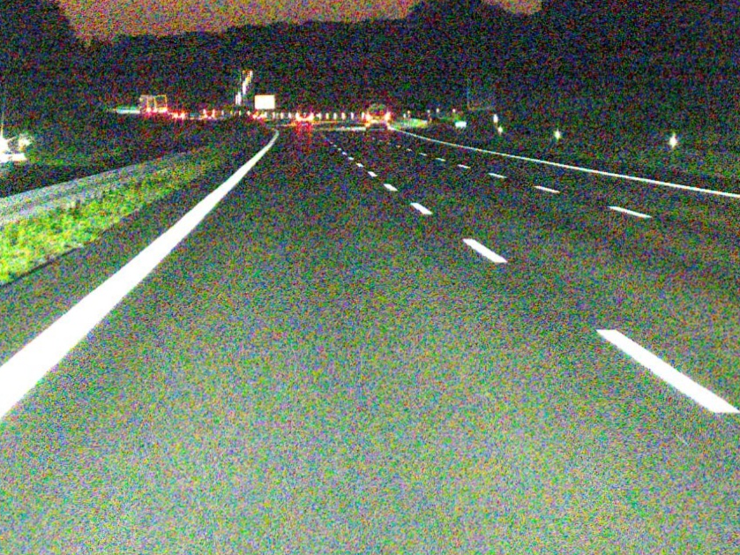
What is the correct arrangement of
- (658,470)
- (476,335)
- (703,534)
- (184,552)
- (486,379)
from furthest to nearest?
(476,335), (486,379), (658,470), (703,534), (184,552)

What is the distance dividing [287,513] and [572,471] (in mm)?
1905

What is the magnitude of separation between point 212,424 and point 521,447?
1.69 meters

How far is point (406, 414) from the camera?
51.9ft

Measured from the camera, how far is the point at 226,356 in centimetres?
1920

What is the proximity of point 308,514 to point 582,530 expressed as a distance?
42.0 inches

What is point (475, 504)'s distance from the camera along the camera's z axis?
12.1 metres

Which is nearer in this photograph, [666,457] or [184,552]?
[184,552]

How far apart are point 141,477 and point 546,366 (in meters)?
6.11

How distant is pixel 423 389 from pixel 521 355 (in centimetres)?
254

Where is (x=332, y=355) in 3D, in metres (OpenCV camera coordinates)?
(-0.25, 0.49, 19.41)

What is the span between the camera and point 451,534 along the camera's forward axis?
11269mm

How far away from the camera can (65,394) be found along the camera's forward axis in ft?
54.9

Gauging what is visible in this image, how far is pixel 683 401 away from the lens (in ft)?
54.8

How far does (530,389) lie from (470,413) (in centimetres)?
149

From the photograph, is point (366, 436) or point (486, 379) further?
point (486, 379)

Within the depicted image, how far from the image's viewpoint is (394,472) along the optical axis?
13.1 metres

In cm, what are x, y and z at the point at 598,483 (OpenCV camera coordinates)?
(98, 87, 1296)

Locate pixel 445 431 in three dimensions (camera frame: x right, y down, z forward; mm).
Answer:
(374, 754, 14994)

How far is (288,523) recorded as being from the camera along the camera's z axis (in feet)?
37.7

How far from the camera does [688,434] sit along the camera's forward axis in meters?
15.1

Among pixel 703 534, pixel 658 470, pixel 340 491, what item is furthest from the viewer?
pixel 658 470

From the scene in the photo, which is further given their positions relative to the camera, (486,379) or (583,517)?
(486,379)
